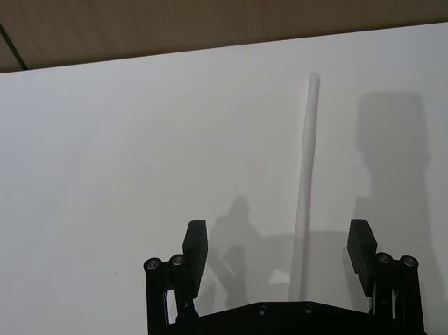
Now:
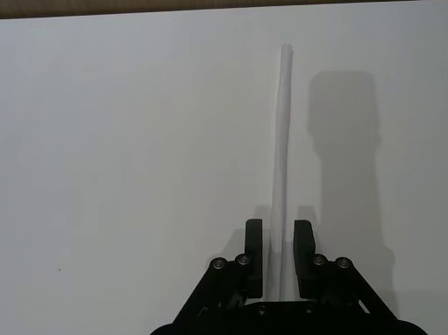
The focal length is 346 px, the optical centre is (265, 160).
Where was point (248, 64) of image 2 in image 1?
[278, 93]
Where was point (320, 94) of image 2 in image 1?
[345, 119]
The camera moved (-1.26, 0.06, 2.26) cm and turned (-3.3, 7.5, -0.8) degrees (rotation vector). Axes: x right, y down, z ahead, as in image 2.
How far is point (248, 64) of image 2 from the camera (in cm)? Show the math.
Same point in image 1: (278, 93)
Lens distortion: small
Corrected for the turn = (278, 93) rotated by (3.3, -7.5, 0.8) degrees = (234, 72)
Shift in x = 234 - 248 = -14 px
Pixels from centre = 234 - 265 = -31 px
Depth = (focal length × move right - pixels from centre × move ahead) / shift = (346 × (-1.26) - (-31) × 2.26) / (-14) = (-435.96 - (-70.06)) / (-14) = -365.9 / (-14) = 26.1 cm
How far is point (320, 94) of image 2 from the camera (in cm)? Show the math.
Same point in image 1: (345, 119)
Lens distortion: small
Corrected for the turn = (345, 119) rotated by (3.3, -7.5, 0.8) degrees = (300, 101)
Shift in x = 300 - 320 = -20 px
Pixels from centre = 300 - 265 = 35 px
Depth = (focal length × move right - pixels from centre × move ahead) / shift = (346 × (-1.26) - 35 × 2.26) / (-20) = (-435.96 - 79.1) / (-20) = -515.06 / (-20) = 25.8 cm
